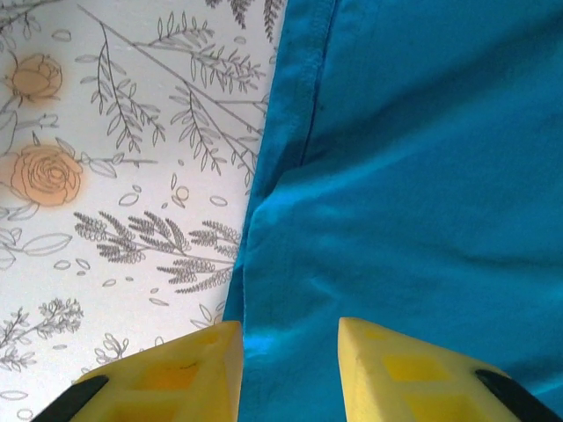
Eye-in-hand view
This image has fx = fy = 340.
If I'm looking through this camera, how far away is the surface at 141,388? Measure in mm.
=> The surface at 141,388 sits about 63 mm away.
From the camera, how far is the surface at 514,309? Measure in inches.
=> Maybe 7.6 in.
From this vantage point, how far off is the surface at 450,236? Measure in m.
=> Estimated at 0.178 m.
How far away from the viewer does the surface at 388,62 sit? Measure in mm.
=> It's about 158 mm away.
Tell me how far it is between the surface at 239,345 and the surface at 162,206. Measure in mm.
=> Looks like 87 mm.
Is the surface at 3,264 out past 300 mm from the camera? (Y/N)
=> N
